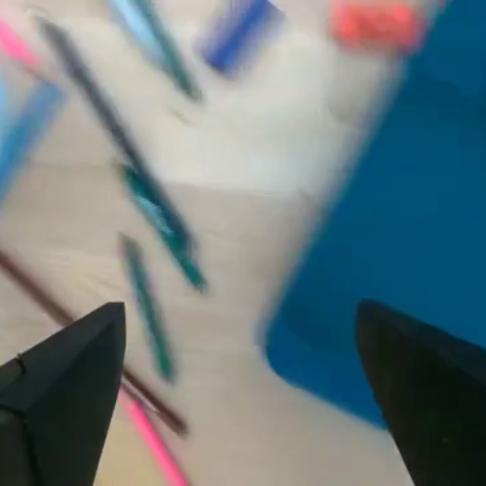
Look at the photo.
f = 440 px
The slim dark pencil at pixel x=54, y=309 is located 18.6cm from the end effector's fingertips.
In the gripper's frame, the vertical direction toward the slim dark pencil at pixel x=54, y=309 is down.
